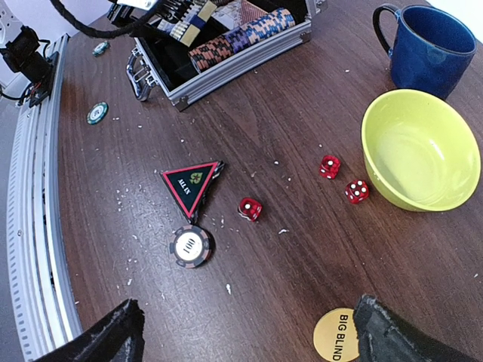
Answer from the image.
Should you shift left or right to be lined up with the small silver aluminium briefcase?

left

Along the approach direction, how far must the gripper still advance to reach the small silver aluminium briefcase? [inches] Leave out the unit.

10.9

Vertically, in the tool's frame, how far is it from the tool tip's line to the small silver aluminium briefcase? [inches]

up 4.2

